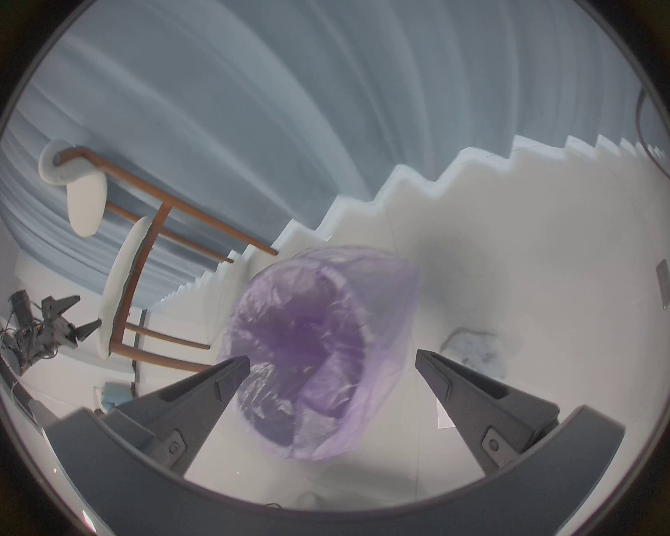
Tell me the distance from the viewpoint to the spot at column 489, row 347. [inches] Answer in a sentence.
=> In camera coordinates, the spot at column 489, row 347 has a depth of 8.7 inches.
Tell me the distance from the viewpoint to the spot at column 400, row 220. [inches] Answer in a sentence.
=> In camera coordinates, the spot at column 400, row 220 has a depth of 16.8 inches.
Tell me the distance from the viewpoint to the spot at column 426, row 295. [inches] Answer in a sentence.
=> In camera coordinates, the spot at column 426, row 295 has a depth of 13.3 inches.
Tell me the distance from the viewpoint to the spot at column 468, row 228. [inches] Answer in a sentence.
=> In camera coordinates, the spot at column 468, row 228 has a depth of 12.7 inches.
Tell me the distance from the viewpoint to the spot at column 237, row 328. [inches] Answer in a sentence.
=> In camera coordinates, the spot at column 237, row 328 has a depth of 9.4 inches.
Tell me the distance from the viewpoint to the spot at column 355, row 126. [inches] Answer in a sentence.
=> In camera coordinates, the spot at column 355, row 126 has a depth of 12.1 inches.
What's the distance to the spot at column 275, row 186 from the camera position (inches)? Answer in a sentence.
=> Looking through the camera, the spot at column 275, row 186 is about 15.2 inches away.
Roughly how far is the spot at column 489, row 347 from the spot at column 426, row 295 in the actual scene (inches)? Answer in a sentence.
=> distance from the spot at column 489, row 347 to the spot at column 426, row 295 is roughly 6.0 inches
